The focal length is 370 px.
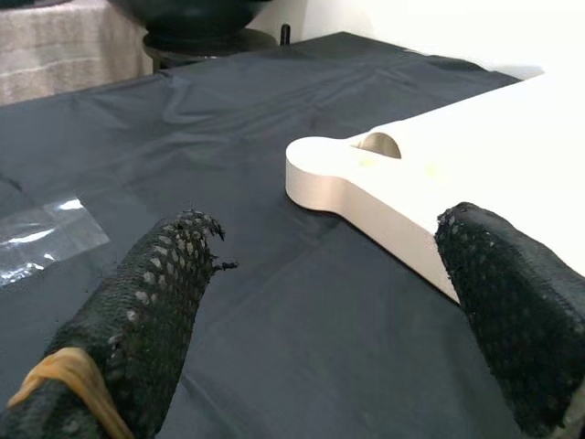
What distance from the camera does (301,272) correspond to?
8.45 inches

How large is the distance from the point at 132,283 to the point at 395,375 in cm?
14.5

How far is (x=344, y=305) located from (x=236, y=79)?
356 mm

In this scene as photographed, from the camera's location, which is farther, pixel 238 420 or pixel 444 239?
pixel 238 420

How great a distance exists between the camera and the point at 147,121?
13.79 inches

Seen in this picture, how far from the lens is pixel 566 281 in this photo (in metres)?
0.063

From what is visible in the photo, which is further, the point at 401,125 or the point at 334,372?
the point at 401,125

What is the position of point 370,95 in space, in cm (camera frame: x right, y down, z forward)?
(9.6, -15.1, 45.7)

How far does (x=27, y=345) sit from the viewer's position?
16.6 centimetres

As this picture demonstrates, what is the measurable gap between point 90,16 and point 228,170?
2.324 feet

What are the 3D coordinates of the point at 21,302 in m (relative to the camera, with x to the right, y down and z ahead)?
(-0.135, 0.042, 0.184)

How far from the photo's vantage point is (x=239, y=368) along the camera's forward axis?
169 mm

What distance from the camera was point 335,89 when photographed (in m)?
0.464

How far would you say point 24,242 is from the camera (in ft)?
0.704

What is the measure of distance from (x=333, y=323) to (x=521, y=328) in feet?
0.430

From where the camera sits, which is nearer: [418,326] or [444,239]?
[444,239]

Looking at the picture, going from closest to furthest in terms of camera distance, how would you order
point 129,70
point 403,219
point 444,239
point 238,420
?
point 444,239 < point 238,420 < point 403,219 < point 129,70

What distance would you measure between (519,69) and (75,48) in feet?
2.760

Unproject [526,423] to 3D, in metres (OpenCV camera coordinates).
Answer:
(0.042, 0.037, 0.067)

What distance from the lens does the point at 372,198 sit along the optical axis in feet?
0.738

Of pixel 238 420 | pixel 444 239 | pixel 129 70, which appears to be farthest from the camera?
pixel 129 70

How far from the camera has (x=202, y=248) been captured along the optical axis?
9.0 centimetres

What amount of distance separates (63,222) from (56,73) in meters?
0.697
